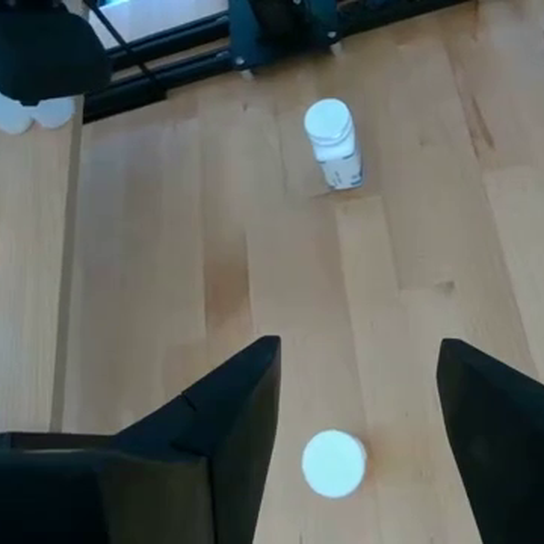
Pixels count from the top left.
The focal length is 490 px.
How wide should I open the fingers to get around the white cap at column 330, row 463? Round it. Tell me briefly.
5 centimeters, roughly.
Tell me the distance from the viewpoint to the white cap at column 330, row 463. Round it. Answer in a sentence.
It's 34 centimeters away.
